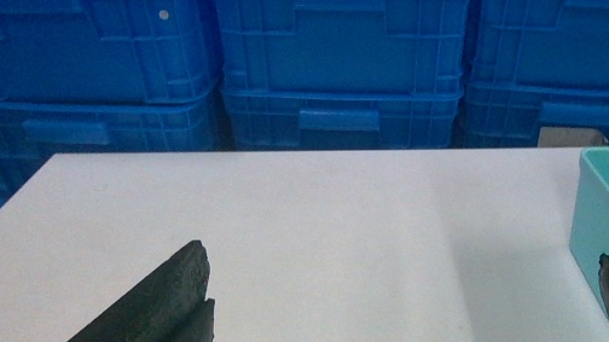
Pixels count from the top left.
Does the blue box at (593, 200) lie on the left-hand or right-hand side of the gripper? right
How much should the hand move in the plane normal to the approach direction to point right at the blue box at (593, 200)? right: 6.9 inches and down: 6.8 inches
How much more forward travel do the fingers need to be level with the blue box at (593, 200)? 9.3 inches
